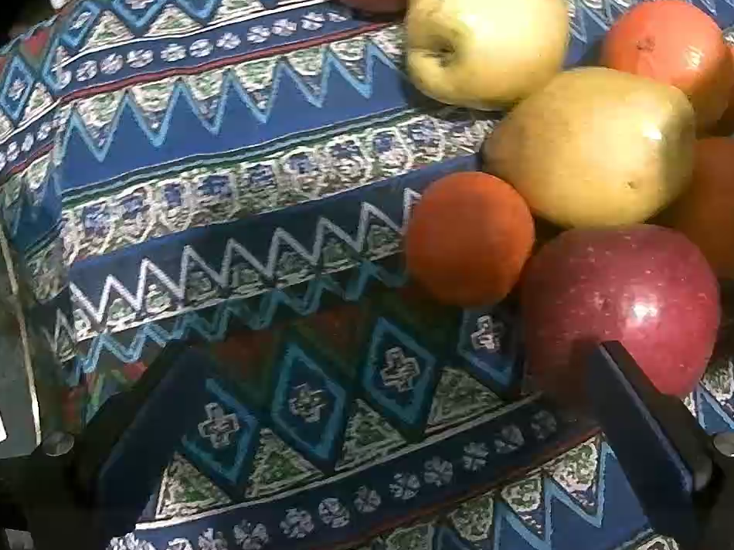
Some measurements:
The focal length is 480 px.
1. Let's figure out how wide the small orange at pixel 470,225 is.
roughly 4.1 centimeters
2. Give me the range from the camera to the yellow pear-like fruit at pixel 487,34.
roughly 16.0 centimeters
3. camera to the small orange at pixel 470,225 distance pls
roughly 15.0 centimeters
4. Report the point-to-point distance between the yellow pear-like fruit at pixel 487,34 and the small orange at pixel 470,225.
roughly 6.9 centimeters
